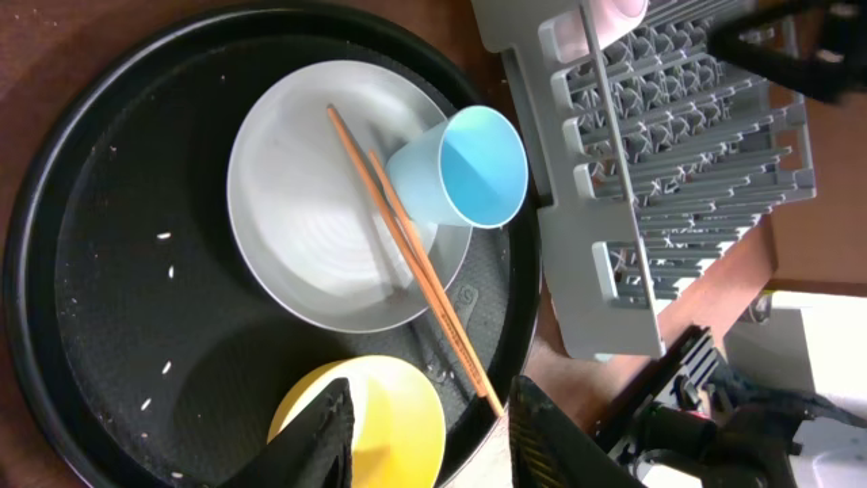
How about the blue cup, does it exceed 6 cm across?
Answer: Yes
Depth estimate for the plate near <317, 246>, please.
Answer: In this image, the depth of the plate near <317, 246> is roughly 30 cm.
